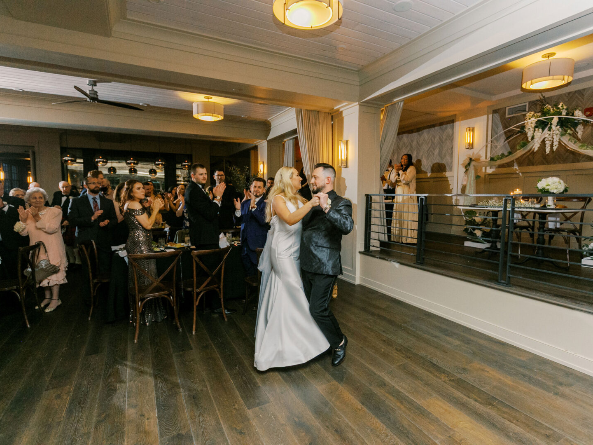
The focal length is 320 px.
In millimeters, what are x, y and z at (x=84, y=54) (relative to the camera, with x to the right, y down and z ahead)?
(-2283, -1814, 3507)

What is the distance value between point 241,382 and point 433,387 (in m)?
1.45

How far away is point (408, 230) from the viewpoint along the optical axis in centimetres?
624

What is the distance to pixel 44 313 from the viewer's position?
12.8 feet

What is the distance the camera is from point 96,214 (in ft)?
13.9

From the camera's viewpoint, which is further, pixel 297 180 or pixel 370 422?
pixel 297 180

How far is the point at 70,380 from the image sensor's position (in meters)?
2.49

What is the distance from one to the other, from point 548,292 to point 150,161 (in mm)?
11886

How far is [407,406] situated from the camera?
83.8 inches

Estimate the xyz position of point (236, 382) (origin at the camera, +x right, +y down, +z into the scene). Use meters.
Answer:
(-0.45, 1.23, 2.45)

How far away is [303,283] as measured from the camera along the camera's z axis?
2.69 metres

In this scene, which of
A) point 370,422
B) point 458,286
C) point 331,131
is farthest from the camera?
point 331,131

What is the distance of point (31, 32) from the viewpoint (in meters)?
3.31

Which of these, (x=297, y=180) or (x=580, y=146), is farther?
(x=580, y=146)

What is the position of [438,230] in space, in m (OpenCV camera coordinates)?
(3.71, 0.21, 8.06)

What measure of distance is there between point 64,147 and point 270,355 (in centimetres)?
1064

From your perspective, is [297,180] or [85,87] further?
[85,87]

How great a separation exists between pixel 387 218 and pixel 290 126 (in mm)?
3437

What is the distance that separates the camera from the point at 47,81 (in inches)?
215

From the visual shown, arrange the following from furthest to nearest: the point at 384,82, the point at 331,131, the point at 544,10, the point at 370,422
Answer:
the point at 331,131 → the point at 384,82 → the point at 544,10 → the point at 370,422

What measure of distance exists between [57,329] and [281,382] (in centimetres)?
262

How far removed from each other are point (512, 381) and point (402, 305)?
69.4 inches

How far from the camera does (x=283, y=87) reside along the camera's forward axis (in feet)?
14.7
